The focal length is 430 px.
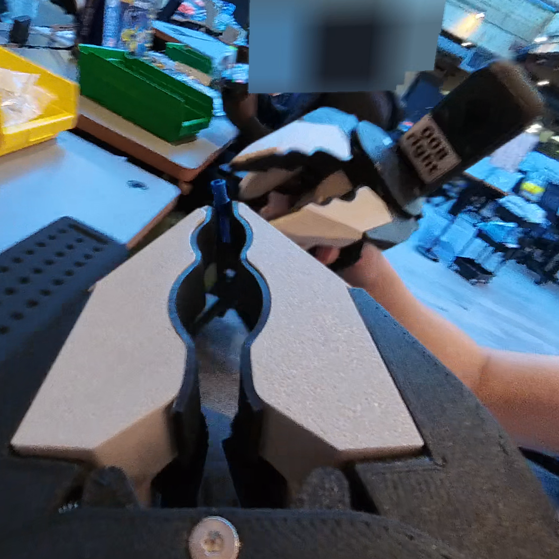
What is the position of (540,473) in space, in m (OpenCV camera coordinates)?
(0.279, 0.206, 0.530)

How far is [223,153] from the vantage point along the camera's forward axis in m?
1.17

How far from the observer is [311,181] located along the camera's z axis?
271 millimetres

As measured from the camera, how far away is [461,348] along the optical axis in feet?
1.52

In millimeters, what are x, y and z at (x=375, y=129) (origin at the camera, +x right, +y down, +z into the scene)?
(64, -107, 299)

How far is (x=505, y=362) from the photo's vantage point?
1.556ft

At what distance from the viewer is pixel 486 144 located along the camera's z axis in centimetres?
26.4

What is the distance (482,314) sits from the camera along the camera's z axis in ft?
11.21

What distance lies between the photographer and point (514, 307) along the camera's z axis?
12.935 feet

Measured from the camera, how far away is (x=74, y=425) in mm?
66

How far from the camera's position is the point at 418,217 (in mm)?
286

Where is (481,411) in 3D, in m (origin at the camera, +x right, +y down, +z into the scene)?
(0.032, 0.021, 0.076)
